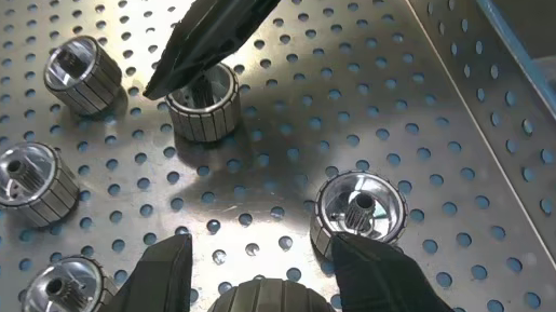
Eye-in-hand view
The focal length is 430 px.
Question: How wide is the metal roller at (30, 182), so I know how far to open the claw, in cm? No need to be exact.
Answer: 3 centimeters

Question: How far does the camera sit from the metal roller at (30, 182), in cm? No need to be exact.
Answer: 19 centimeters

